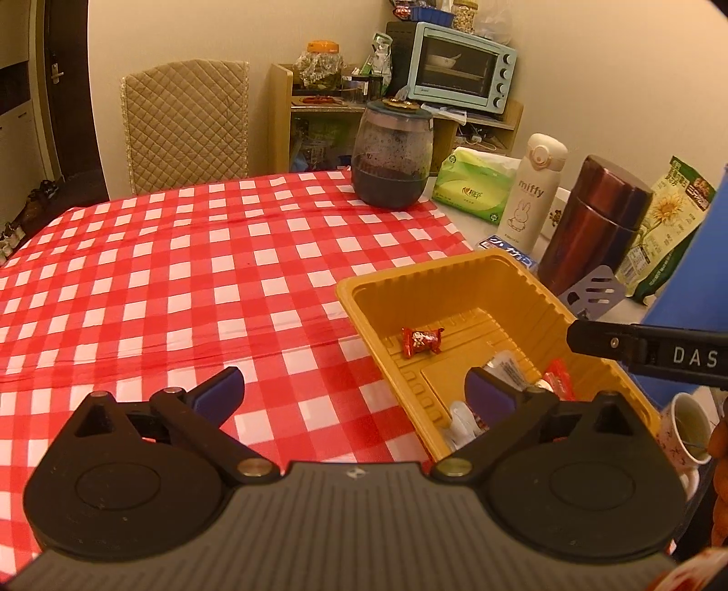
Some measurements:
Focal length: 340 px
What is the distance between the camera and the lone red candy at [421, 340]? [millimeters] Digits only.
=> 307
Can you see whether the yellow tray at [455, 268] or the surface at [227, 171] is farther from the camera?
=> surface at [227, 171]
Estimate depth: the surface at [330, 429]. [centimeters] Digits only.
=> 25.0
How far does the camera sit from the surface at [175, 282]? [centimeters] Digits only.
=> 35.1
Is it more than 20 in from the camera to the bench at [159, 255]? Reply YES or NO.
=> NO
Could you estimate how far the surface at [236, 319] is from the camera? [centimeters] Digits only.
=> 32.0
